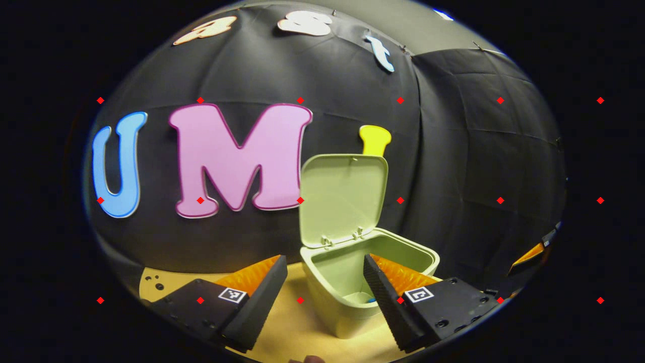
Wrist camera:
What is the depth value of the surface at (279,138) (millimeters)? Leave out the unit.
363
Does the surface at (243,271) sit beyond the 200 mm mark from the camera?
nope
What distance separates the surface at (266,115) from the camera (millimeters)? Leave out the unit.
331
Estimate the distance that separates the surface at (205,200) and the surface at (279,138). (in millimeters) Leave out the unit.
244
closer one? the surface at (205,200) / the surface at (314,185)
surface at (314,185)
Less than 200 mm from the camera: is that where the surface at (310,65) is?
nope
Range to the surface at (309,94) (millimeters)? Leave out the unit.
368
